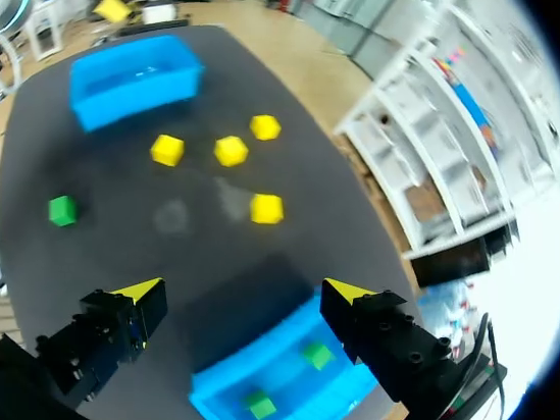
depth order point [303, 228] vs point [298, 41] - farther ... Point [298, 41].
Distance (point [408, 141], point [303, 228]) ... 140 cm.
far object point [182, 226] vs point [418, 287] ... Point [418, 287].
